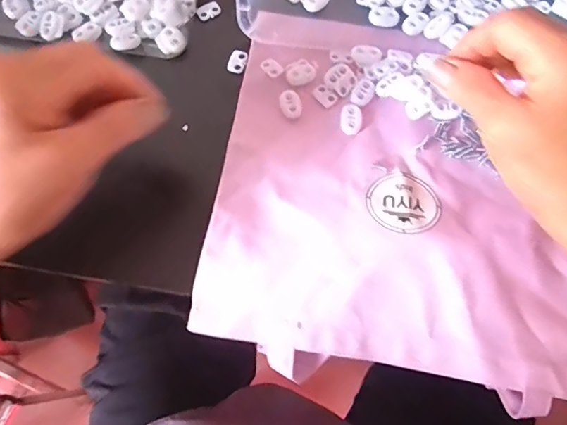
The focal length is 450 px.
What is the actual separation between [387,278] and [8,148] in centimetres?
21.3

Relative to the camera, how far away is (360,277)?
0.902 feet

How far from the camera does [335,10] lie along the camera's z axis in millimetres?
350

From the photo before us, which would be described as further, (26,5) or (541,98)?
(26,5)

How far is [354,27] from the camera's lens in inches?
13.59

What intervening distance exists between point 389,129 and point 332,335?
149 millimetres

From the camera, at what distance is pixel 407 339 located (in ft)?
0.892

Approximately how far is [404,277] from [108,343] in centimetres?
34.2

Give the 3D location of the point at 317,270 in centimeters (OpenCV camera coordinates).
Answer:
(2.1, 3.6, 27.9)

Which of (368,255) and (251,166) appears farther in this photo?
(251,166)

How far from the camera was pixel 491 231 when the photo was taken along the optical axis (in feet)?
0.944

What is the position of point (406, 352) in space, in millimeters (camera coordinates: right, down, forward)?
(74, 84, 271)

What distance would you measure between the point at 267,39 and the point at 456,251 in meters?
0.207

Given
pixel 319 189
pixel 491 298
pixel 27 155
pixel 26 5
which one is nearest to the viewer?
pixel 27 155

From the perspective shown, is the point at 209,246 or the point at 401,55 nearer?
the point at 209,246

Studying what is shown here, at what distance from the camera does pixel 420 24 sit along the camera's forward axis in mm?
338

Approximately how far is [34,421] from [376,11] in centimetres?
103.9

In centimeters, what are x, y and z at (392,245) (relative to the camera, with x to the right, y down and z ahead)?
(6.7, 2.0, 27.9)

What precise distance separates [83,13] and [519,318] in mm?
371

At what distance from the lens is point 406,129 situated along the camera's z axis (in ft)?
1.054

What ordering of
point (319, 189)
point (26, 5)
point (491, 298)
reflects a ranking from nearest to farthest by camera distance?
point (491, 298), point (319, 189), point (26, 5)

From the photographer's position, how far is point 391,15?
342 mm

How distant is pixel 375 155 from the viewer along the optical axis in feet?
1.034
